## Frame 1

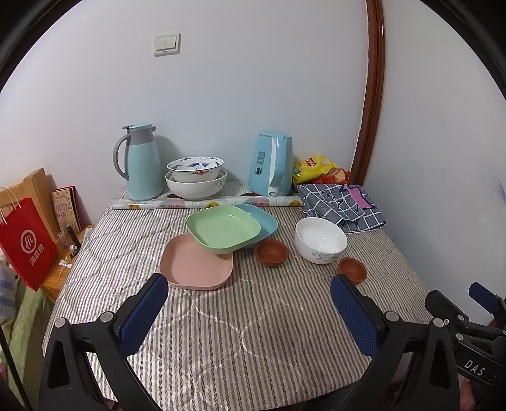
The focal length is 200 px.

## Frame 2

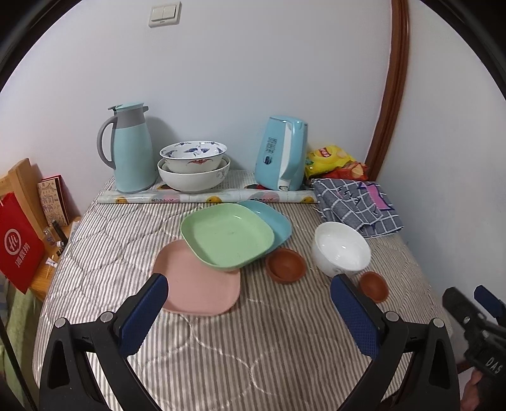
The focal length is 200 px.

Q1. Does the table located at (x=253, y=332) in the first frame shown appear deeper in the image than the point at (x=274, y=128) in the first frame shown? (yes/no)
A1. no

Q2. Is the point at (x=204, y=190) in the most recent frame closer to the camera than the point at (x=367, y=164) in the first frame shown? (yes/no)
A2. yes

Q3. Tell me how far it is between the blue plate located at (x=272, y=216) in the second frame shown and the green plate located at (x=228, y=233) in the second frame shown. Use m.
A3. 0.118 m

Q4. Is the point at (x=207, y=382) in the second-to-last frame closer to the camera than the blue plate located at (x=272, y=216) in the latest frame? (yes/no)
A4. yes

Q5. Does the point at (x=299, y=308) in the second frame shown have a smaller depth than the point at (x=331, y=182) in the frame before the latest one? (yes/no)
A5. yes

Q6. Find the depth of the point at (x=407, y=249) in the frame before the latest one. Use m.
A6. 0.527 m

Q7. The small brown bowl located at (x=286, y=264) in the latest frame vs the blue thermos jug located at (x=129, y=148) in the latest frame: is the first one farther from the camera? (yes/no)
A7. no

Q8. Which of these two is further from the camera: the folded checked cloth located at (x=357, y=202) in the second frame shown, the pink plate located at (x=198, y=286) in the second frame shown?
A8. the folded checked cloth

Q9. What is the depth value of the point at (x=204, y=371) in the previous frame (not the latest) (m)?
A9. 0.211 m

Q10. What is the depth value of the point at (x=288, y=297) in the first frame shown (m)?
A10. 0.332 m

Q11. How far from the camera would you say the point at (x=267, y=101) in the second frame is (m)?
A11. 0.507 m

